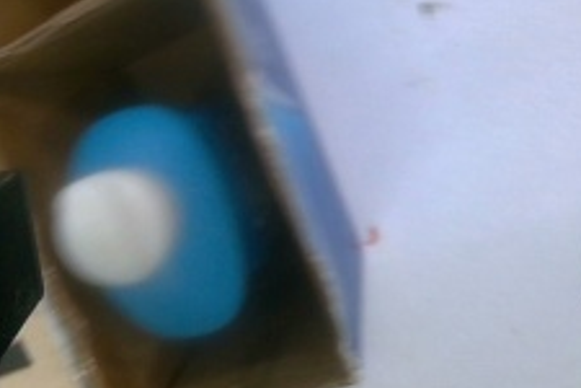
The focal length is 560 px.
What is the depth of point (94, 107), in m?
0.277
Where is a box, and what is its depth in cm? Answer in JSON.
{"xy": [21, 9], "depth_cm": 25.7}
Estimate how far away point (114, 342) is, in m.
0.222
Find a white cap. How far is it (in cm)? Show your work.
Position in the image: (117, 215)
Opposite edges: (52, 227), (176, 227)
Apparent size = 176 - 52 = 124 px
True size ≈ 3.4 cm
Distance from the camera = focal length · true size / apparent size = 560 · 3.4 / 124 = 15.4 cm
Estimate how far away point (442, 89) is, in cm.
32.3
